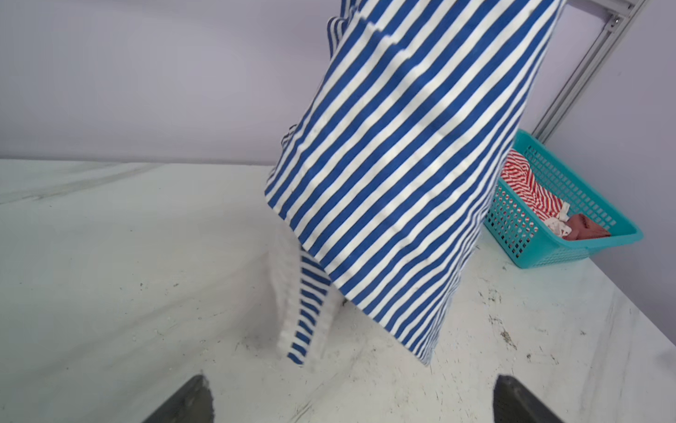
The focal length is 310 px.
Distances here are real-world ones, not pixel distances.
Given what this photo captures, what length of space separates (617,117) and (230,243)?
0.840 metres

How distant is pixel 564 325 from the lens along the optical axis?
0.479m

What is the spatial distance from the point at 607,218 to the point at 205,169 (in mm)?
780

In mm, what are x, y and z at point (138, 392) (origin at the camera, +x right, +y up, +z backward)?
(-181, -156, -297)

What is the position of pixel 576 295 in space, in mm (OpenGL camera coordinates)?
(437, -144, -537)

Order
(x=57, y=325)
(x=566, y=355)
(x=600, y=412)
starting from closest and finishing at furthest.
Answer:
(x=57, y=325) < (x=600, y=412) < (x=566, y=355)

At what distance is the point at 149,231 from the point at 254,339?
7.84 inches

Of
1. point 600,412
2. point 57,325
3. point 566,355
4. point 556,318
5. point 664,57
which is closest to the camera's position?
point 57,325

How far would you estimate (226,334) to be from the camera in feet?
1.149

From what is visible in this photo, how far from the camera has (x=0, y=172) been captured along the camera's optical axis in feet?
1.429

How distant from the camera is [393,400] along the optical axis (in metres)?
0.339

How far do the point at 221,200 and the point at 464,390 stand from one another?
41.9 centimetres

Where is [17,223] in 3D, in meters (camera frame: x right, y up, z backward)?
(-0.372, -0.014, -0.390)

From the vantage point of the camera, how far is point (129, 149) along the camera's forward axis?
0.505 metres

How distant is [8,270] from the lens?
35.0 centimetres

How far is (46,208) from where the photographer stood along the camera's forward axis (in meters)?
0.415

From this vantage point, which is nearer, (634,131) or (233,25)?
(233,25)

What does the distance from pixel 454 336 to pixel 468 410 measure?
87 millimetres

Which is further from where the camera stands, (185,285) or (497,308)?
(497,308)

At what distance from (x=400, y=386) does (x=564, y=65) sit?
30.22 inches

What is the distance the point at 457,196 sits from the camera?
15.4 cm

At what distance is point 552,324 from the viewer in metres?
0.472

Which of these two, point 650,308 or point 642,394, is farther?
point 650,308
